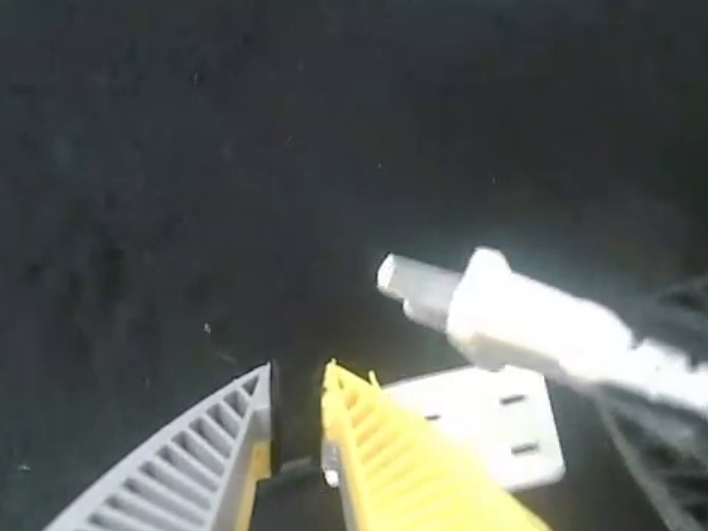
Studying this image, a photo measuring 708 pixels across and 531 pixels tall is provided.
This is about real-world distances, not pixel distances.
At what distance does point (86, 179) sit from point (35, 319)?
3.9cm

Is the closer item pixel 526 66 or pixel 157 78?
pixel 157 78

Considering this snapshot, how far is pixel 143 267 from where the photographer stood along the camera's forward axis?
0.181 meters

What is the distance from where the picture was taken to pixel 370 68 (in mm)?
207

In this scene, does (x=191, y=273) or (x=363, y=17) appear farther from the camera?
(x=363, y=17)

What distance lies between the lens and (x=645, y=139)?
220 millimetres

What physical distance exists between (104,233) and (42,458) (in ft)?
0.191

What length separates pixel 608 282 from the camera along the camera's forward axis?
0.206m

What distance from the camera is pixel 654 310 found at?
0.325 feet

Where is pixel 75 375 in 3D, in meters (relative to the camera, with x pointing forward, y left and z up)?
(0.172, 0.070, -0.028)

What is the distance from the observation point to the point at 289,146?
196 millimetres

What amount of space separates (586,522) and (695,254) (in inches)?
3.49

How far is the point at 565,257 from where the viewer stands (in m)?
0.205

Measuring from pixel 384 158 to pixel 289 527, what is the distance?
0.345ft

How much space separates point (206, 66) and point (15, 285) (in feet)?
0.259

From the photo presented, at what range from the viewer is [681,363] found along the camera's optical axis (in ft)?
0.282

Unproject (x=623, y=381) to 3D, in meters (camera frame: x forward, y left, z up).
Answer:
(0.087, -0.034, -0.015)

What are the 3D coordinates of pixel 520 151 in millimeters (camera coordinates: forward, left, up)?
(211, -51, 35)

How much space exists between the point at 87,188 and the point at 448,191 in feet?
0.331

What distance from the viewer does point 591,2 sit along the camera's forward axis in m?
0.228
